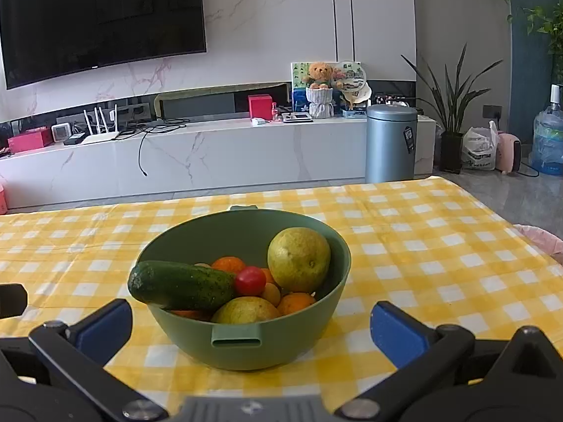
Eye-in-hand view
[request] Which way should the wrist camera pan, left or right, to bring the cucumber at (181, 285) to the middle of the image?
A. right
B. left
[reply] B
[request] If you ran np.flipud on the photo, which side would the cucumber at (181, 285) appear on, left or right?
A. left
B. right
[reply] A
